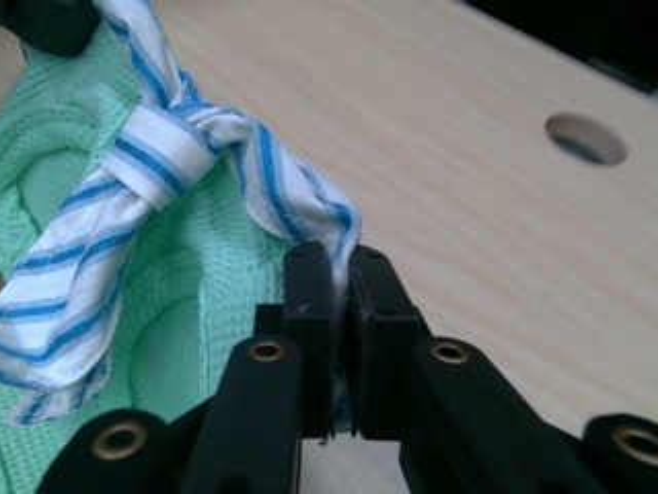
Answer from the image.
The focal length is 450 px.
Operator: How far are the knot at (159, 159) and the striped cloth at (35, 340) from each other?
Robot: It's about 4.4 centimeters.
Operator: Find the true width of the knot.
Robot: I'd say 1.7 centimeters.
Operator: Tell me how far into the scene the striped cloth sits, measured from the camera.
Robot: I'd estimate 8.9 centimeters.
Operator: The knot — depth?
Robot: It's about 8.5 centimeters away.
